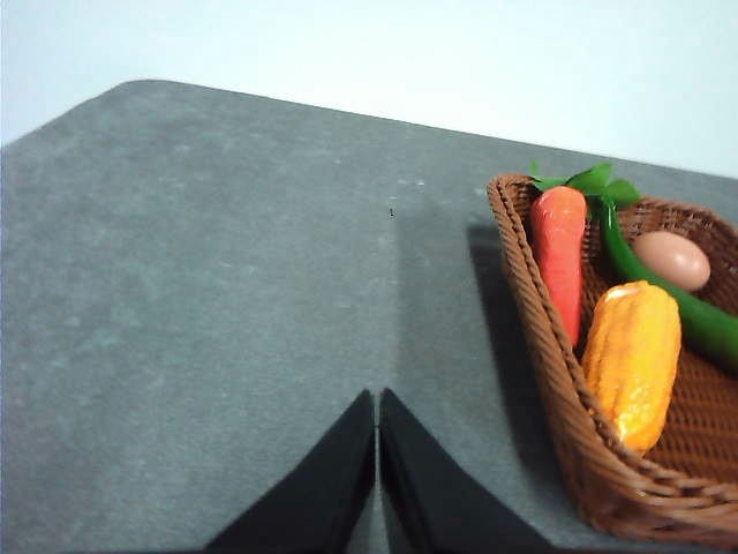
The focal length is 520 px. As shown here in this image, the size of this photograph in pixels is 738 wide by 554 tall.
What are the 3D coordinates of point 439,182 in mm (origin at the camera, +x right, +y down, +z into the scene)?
(67, -102, 564)

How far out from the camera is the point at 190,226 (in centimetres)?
40.7

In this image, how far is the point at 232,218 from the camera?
1.403 feet

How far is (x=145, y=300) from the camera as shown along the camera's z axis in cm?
32.6

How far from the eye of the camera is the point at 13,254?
34.4cm

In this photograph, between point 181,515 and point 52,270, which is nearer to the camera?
point 181,515

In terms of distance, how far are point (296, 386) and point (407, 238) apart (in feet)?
0.653

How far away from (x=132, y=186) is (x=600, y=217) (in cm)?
38.7

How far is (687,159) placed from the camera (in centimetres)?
75.1

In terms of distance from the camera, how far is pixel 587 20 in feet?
2.155

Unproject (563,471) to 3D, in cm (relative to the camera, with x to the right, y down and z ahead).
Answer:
(9.2, 9.6, 26.1)

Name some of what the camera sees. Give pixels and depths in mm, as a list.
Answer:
- pinkish-tan ball (671, 260): 389 mm
- brown wicker basket (542, 347): 247 mm
- red-orange carrot (562, 247): 356 mm
- yellow-orange corn (633, 361): 257 mm
- long green vegetable (705, 321): 337 mm

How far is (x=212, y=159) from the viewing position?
1.705 ft

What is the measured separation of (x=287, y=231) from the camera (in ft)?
1.396

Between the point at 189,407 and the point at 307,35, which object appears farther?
the point at 307,35

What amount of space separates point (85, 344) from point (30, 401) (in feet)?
0.142

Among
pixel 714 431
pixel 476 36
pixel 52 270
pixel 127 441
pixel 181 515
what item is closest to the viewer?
pixel 181 515

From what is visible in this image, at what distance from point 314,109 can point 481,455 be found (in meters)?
0.568
